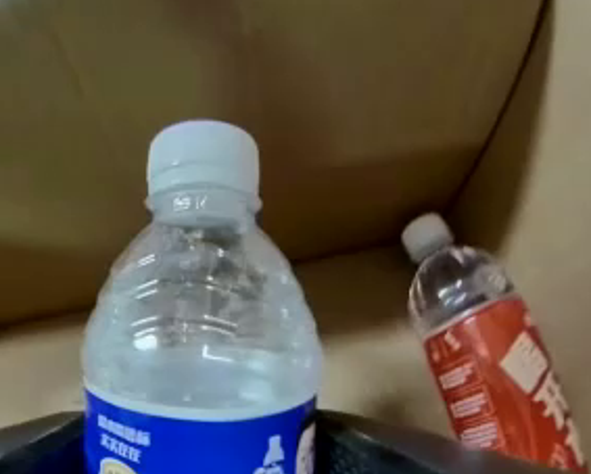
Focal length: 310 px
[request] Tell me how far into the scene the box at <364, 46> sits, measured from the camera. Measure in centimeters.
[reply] 11.6 cm.
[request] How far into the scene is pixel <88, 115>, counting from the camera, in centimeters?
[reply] 9.9 cm.
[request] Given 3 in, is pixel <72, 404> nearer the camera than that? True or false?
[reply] False.
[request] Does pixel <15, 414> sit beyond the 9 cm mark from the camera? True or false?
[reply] True.
